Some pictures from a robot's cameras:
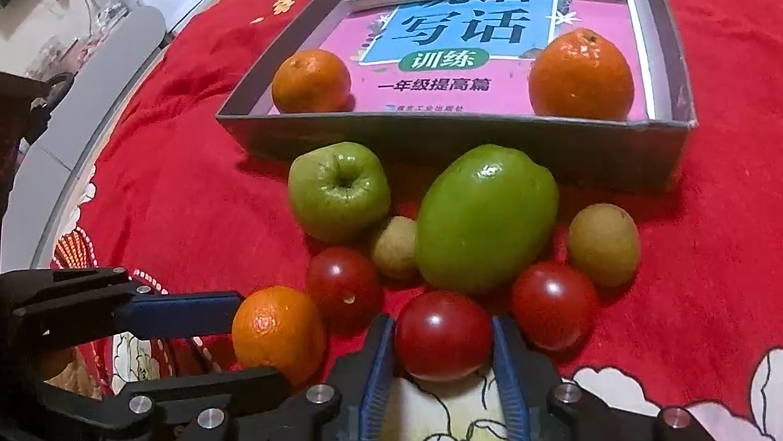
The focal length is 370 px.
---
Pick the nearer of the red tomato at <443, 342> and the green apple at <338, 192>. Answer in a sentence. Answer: Of the green apple at <338, 192> and the red tomato at <443, 342>, the one nearer the lens is the red tomato.
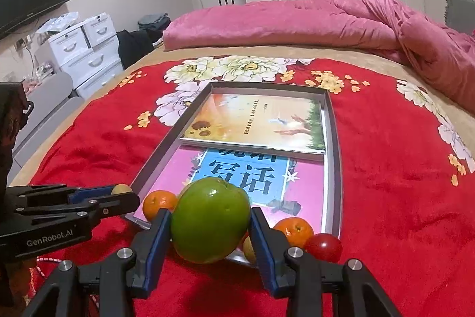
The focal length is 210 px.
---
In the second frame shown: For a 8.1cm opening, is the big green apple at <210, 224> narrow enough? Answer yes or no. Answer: Yes.
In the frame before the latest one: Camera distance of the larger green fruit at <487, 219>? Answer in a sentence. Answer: The depth at the larger green fruit at <487, 219> is 11.0cm.
